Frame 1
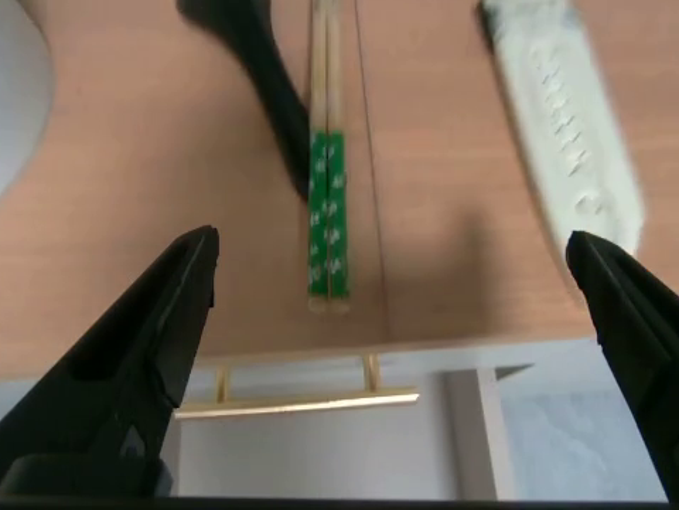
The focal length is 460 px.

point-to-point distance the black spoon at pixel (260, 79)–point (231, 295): 0.100 m
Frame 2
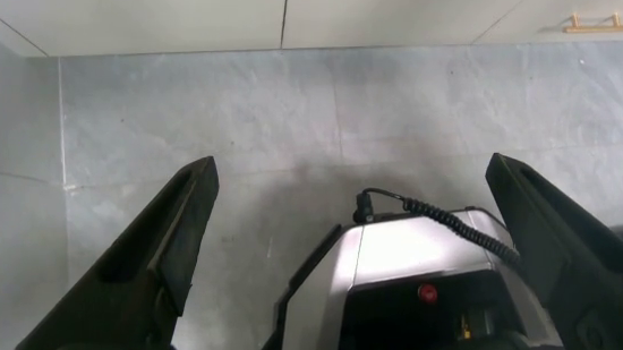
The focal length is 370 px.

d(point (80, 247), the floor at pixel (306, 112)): 0.517 m
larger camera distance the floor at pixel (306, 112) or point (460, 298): the floor at pixel (306, 112)
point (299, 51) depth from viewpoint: 0.828 m
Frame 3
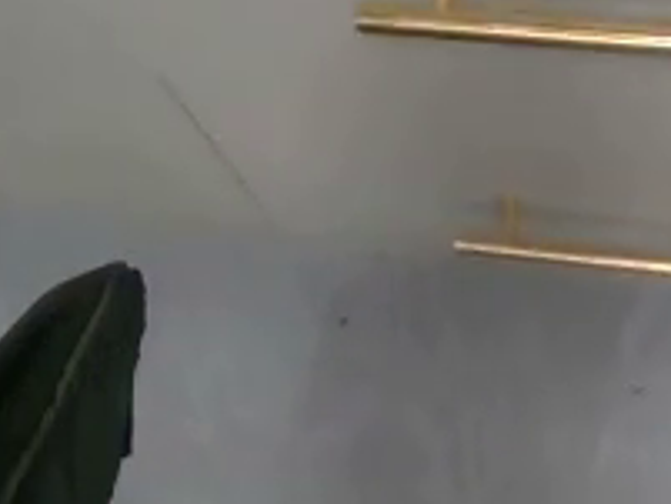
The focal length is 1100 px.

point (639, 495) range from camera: 0.697 m
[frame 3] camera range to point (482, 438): 0.736 m
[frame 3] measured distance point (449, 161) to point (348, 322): 0.271 m
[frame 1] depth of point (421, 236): 0.195 m
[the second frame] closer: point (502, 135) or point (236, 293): point (236, 293)
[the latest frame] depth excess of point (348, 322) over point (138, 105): 0.225 m
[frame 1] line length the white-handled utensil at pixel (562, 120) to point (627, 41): 0.085 m
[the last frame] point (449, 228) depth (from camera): 0.621 m
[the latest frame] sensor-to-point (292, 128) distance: 0.545 m
